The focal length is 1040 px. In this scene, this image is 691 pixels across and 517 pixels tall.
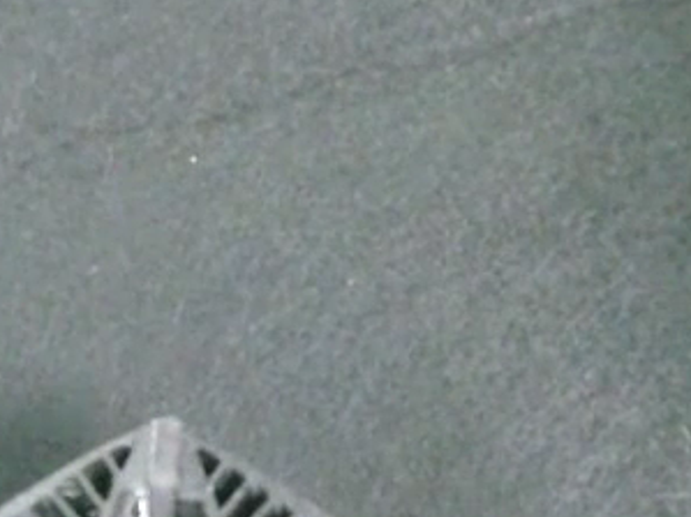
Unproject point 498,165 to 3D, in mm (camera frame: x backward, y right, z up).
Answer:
(-173, 25, 15)

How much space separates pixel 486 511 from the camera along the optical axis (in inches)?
6.03

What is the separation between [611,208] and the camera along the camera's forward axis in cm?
16.8

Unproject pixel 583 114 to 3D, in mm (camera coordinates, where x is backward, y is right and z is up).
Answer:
(-174, 38, 23)

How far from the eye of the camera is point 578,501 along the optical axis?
5.98 inches

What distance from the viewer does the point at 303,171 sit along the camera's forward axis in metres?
0.179

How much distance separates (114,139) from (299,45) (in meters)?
0.037

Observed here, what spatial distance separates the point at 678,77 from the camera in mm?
174

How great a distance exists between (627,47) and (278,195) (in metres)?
0.061

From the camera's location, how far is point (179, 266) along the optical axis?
175mm

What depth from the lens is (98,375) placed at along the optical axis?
0.170 m

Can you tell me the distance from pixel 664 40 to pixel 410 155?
4.4 cm

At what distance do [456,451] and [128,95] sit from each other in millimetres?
88

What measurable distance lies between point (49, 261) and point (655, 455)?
0.340 ft

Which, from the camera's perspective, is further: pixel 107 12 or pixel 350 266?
pixel 107 12

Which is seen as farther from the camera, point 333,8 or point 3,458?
point 333,8

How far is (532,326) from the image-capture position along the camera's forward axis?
163 mm

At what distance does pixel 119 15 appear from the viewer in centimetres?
19.6

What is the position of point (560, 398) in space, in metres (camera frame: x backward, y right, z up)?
(-0.158, 0.032, -0.021)
